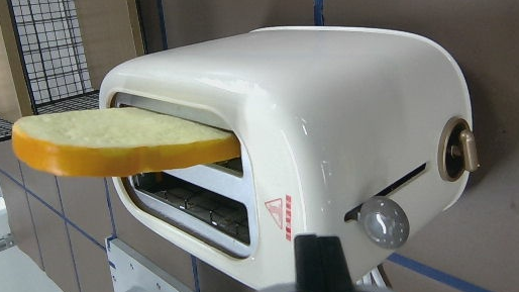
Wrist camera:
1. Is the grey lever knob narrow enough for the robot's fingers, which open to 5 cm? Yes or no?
Yes
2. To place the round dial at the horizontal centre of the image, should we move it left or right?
Left
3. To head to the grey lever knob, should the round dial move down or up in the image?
Down
